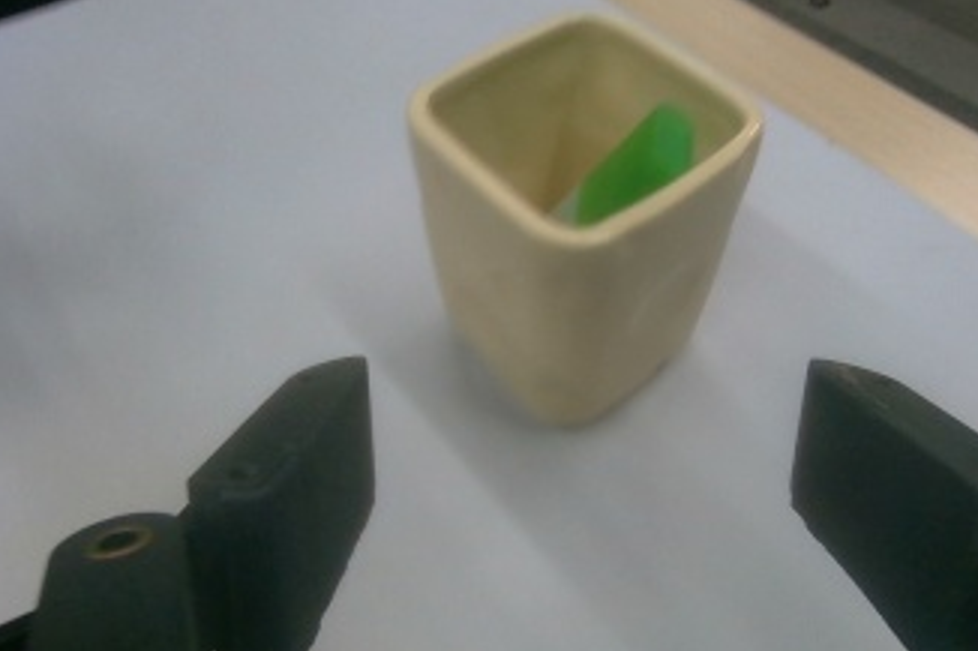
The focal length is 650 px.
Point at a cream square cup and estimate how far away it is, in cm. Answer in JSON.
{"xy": [574, 301], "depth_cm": 18.4}
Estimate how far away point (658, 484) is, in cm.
24.6
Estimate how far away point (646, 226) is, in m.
0.168
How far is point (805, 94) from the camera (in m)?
0.396
